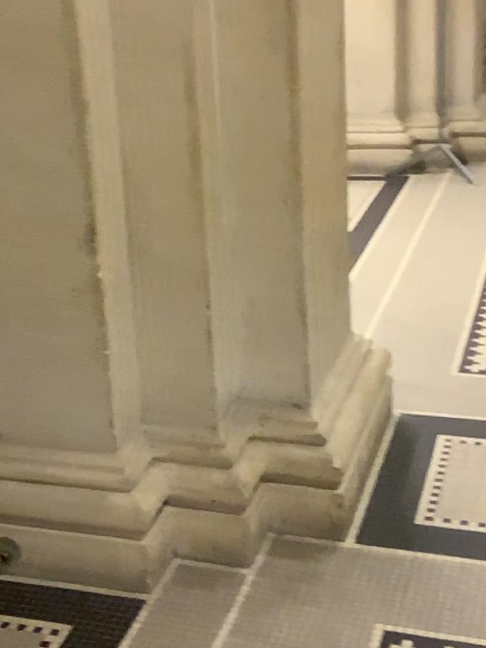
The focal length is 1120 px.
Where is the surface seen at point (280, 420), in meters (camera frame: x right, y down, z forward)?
(0.09, 0.23, 2.74)

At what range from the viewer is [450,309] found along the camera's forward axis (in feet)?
13.2

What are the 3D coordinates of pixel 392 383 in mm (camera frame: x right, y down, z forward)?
(450, 177, 3443)

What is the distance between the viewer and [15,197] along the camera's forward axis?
235 centimetres

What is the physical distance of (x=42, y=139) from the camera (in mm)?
2283

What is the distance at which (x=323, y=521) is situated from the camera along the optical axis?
269 cm

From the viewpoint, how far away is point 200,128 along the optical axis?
2.39m

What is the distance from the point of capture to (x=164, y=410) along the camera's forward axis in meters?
2.57

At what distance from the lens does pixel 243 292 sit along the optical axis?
260 centimetres

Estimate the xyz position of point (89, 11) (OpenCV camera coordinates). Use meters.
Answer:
(-0.32, -0.65, 2.28)

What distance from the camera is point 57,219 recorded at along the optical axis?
92.4 inches

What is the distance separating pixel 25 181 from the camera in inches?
91.7

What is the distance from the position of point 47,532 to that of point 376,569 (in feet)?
2.41
